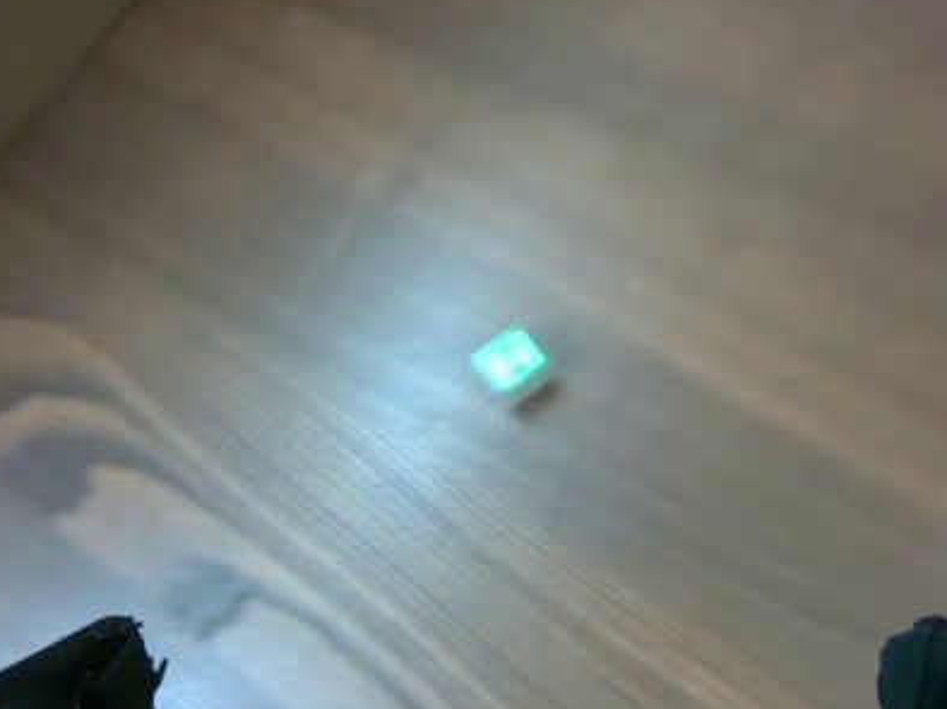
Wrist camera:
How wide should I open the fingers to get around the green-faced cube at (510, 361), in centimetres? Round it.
3

